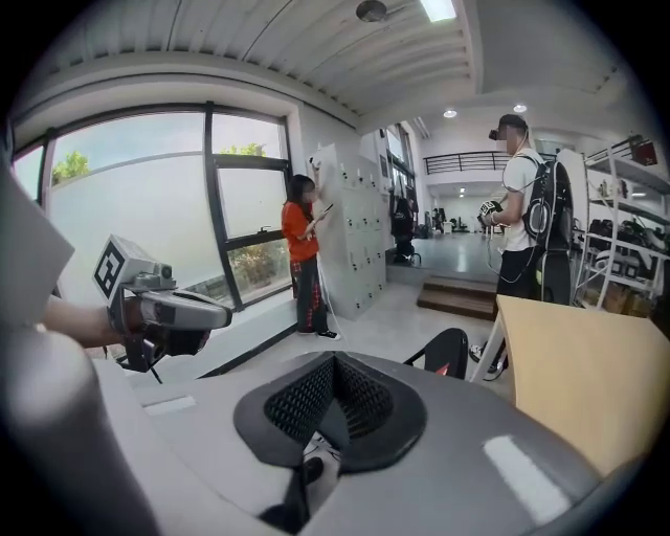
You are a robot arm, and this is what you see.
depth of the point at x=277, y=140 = 1.5m
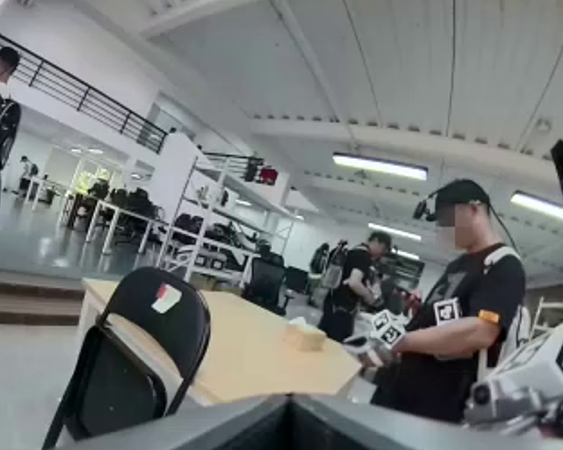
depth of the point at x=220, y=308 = 1.3m
